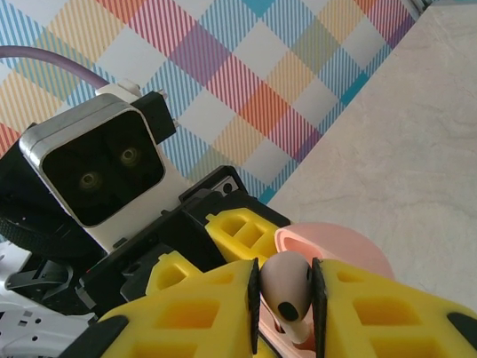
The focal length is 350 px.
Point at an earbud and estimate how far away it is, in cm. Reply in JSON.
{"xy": [287, 273], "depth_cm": 8.1}
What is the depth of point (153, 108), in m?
0.156
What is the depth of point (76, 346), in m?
0.054
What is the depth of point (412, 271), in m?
0.440
